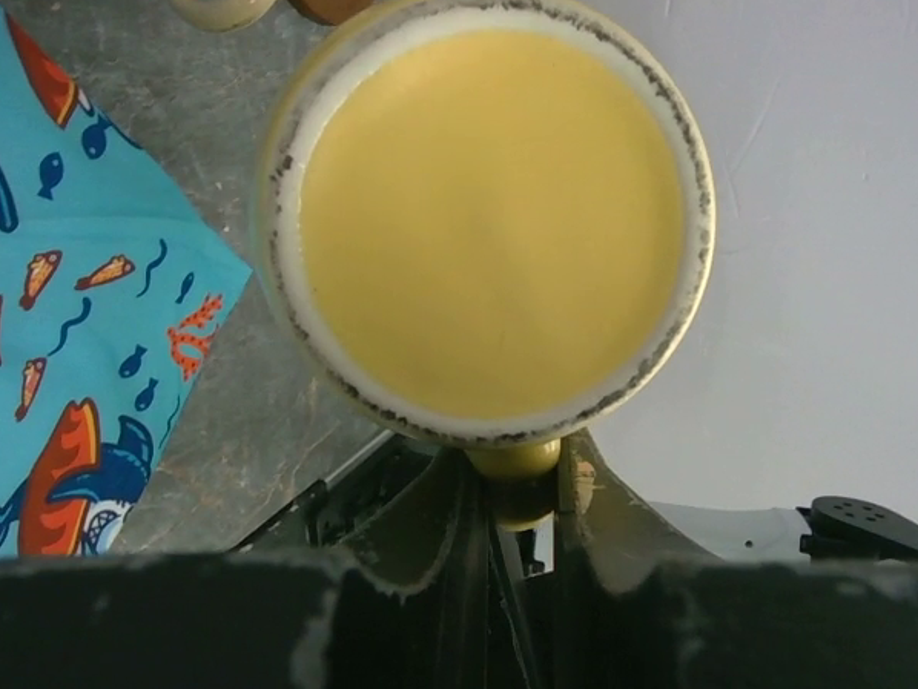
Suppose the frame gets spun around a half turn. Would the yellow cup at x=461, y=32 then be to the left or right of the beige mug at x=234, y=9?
left
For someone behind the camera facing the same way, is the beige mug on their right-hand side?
no
